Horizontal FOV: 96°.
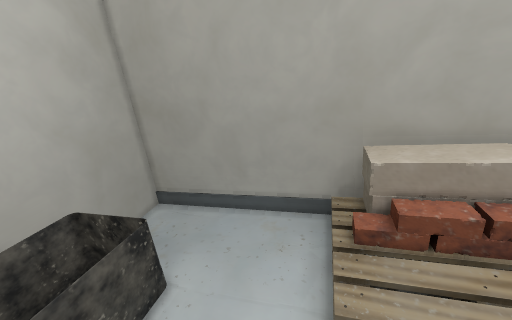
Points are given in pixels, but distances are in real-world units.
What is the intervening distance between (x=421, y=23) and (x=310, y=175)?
2.451ft

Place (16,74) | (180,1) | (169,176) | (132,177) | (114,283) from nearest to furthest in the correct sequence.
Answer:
(114,283) < (16,74) < (180,1) < (132,177) < (169,176)

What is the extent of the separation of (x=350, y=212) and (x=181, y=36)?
3.692 ft

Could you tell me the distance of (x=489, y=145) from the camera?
835 millimetres

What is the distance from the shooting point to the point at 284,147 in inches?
46.00

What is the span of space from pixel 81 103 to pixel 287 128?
3.175ft

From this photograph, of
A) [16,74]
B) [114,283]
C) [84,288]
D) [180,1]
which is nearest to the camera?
[84,288]

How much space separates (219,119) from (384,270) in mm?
950

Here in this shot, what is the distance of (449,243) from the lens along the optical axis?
70.5 cm

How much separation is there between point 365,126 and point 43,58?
1.366 meters

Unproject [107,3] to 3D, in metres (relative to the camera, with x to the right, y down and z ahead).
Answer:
(-0.746, -0.786, 1.159)

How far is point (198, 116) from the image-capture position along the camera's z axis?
124.3cm

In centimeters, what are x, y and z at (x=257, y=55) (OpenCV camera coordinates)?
(0.7, -47.5, 104.7)

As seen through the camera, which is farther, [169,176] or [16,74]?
[169,176]

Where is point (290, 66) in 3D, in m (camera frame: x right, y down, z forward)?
(0.153, -0.416, 1.025)

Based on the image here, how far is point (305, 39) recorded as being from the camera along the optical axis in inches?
38.24

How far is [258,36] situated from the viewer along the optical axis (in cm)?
101.8

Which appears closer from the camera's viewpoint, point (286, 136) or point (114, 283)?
point (114, 283)

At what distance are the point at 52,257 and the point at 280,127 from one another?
3.461ft

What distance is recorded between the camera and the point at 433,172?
29.88 inches

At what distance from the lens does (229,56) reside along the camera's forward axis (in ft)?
3.556

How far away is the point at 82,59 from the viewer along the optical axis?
42.12 inches

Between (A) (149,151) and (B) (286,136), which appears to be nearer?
(B) (286,136)
